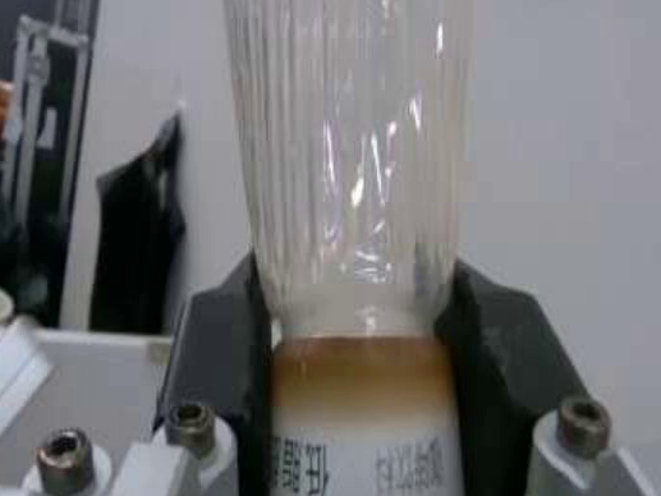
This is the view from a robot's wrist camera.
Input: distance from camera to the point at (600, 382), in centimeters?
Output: The point at (600, 382) sits about 51.4 cm away.
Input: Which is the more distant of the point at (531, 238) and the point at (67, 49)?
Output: The farther one is the point at (67, 49).
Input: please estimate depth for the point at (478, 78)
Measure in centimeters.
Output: 64.6 cm or so.
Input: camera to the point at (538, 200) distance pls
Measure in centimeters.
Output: About 57.7 cm from the camera.
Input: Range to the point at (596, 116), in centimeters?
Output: 54.3 cm, roughly.
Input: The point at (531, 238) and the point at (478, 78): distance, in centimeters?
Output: roughly 14.2 cm
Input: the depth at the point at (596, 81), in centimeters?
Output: That's 54.6 cm.
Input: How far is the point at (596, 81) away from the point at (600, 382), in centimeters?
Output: About 19.0 cm.
